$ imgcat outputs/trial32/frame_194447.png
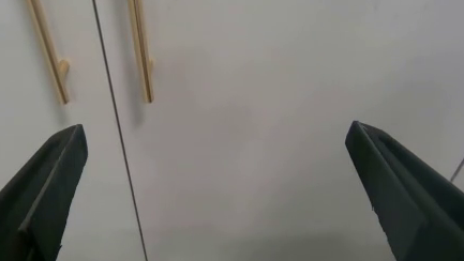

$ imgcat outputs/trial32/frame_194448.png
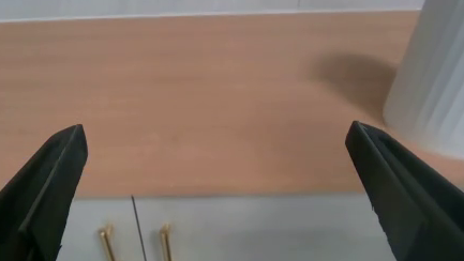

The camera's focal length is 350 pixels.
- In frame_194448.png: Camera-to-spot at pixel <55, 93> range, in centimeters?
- 56.6 cm.
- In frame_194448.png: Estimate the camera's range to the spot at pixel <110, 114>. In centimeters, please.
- About 52.2 cm.
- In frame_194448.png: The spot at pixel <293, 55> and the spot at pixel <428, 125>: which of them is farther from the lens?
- The farther one is the spot at pixel <293, 55>.
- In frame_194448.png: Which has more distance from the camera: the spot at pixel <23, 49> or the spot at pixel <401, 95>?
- The spot at pixel <23, 49> is farther.
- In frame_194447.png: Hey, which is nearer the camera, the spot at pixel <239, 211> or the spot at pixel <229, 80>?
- The spot at pixel <229, 80>.
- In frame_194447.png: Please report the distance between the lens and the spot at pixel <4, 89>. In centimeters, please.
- Somewhere near 32.0 cm.
